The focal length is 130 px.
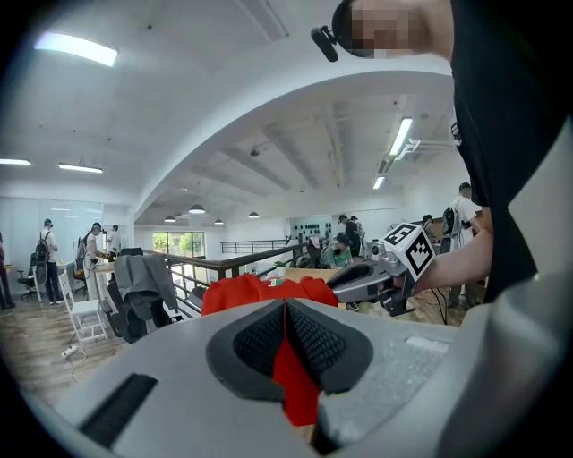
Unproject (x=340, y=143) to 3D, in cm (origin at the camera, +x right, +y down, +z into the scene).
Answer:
(140.6, -227.0, 296.0)

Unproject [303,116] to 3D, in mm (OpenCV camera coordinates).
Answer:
(347, -2283, 2185)

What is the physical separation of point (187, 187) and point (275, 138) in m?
3.908

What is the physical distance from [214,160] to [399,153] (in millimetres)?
4822

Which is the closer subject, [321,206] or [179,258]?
[179,258]

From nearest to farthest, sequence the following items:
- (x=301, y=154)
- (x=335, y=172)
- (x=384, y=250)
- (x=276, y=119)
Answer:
(x=384, y=250) → (x=276, y=119) → (x=301, y=154) → (x=335, y=172)

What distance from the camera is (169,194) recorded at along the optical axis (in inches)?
176.83

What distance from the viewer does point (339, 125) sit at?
7.739 ft

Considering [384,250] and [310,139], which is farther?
[310,139]

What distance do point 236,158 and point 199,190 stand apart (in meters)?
2.594

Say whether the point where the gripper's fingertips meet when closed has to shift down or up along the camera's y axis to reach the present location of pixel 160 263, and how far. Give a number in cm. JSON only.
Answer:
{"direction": "down", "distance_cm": 17.2}

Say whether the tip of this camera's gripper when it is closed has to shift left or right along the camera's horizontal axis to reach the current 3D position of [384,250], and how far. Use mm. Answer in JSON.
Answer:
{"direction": "right", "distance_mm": 184}

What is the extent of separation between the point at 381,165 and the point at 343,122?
148.9cm

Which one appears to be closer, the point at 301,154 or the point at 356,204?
the point at 301,154

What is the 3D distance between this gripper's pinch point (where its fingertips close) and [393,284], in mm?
198

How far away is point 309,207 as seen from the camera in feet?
19.968

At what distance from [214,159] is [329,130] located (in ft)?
10.616

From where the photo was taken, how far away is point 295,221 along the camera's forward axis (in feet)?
22.015

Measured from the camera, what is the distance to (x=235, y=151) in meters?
3.361

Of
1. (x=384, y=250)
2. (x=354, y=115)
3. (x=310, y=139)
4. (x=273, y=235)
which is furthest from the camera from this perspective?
(x=273, y=235)

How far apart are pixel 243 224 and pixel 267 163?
3.532m

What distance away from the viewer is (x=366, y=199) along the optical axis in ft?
16.969

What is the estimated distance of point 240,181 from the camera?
17.152 ft

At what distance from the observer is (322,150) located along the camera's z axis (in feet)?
11.106

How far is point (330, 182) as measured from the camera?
5518 mm

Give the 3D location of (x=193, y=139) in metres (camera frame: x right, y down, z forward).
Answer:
(-1.081, -1.095, 1.240)

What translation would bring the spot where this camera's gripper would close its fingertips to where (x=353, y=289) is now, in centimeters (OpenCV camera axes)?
(10.8, 4.4, 9.8)
